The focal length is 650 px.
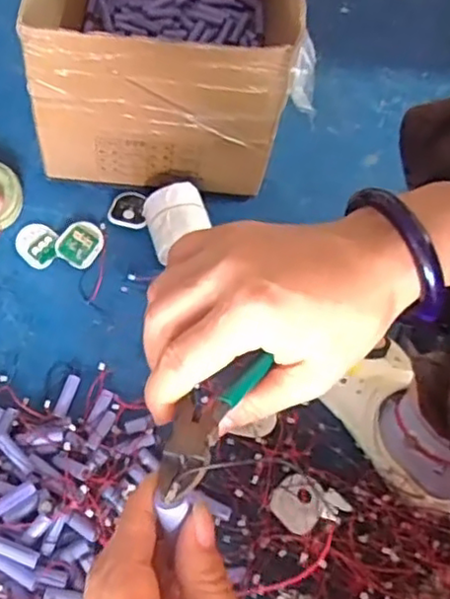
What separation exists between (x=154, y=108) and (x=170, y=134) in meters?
0.046

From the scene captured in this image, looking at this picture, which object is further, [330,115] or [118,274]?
[330,115]

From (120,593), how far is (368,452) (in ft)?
1.666

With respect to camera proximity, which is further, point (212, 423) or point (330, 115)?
point (330, 115)

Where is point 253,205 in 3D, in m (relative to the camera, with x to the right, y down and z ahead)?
(0.033, -0.122, 0.842)

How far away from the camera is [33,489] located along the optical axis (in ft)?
2.084

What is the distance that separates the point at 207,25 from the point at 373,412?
1.918 feet

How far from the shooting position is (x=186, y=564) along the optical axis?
25.6 centimetres

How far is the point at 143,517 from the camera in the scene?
0.855ft

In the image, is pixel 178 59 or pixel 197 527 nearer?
pixel 197 527

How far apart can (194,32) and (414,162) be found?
1.840 feet

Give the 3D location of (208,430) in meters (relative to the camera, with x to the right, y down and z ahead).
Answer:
(-0.008, 0.056, 0.285)

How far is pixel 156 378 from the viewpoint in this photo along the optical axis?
0.295 m

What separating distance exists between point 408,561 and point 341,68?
648 millimetres

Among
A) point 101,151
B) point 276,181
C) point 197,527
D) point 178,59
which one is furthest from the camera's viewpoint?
point 276,181

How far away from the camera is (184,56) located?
0.619 m

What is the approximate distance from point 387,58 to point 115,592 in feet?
2.946

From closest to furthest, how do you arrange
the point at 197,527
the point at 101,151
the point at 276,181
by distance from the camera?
the point at 197,527, the point at 101,151, the point at 276,181

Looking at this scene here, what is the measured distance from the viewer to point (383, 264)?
0.303 m

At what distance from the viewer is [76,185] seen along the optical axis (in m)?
0.823

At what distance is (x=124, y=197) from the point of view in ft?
2.690

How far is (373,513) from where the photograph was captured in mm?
691

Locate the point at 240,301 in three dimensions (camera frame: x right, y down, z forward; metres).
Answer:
(0.005, 0.000, 0.279)
